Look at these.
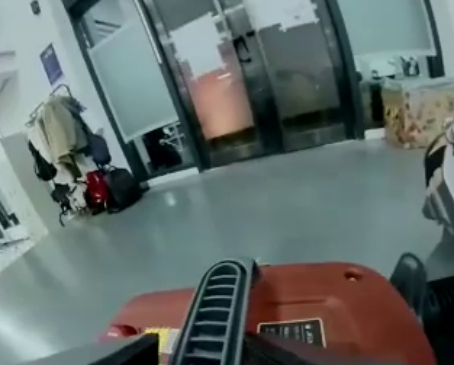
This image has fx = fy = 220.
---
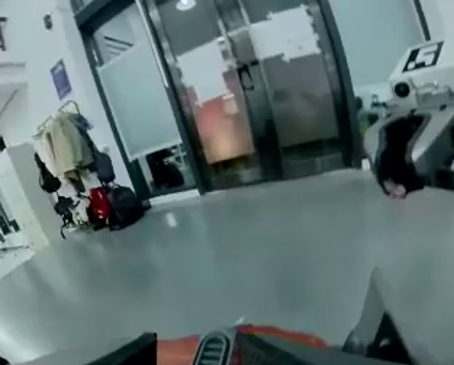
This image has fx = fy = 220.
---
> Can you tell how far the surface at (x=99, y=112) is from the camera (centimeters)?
251
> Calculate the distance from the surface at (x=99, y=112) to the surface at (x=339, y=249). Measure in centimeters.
293
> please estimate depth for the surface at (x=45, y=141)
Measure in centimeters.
214
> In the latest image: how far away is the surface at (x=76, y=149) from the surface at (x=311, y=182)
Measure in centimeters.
249
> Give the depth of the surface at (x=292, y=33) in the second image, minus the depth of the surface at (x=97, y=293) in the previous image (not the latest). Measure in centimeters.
104
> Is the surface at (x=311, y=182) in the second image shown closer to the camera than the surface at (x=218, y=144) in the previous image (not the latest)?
yes
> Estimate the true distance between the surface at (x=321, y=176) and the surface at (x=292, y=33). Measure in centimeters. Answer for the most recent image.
141
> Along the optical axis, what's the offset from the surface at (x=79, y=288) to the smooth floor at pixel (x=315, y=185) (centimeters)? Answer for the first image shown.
45
